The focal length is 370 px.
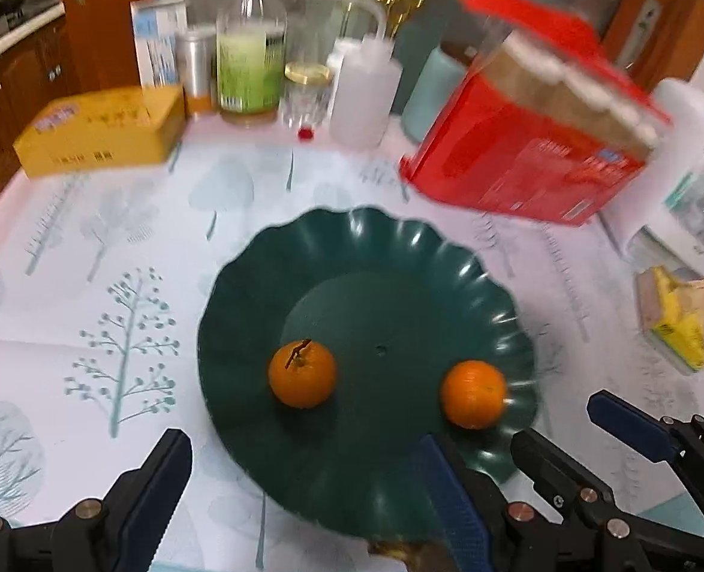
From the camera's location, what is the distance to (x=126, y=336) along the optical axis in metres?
0.22

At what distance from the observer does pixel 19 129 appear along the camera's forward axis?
868 mm

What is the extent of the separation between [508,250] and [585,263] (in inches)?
5.33

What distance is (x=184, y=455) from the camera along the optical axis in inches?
3.78

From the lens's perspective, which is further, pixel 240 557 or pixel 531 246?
pixel 531 246

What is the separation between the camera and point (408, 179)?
37.7 cm

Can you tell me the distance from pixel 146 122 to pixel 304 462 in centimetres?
32.8

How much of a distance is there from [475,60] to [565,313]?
0.25 metres

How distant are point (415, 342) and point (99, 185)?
327 millimetres

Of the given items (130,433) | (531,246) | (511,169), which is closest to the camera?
(130,433)

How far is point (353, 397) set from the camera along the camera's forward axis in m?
0.23

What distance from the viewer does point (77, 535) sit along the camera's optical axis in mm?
47

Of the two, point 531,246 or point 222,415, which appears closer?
point 222,415

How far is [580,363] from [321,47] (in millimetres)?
431

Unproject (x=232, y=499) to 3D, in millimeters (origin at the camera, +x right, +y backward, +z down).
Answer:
(-67, -180, 123)

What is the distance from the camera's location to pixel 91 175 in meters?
0.30

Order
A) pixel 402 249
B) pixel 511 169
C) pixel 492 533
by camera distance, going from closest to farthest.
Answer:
pixel 492 533 < pixel 402 249 < pixel 511 169

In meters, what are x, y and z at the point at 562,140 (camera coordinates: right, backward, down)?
(0.198, -0.285, -0.141)

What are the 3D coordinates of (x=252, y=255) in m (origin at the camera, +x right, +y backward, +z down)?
(-0.069, -0.252, -0.023)

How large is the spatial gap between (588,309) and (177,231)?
0.42m

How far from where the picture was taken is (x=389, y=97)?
362mm

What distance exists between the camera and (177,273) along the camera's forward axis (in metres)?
0.26

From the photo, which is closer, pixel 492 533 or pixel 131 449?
pixel 492 533
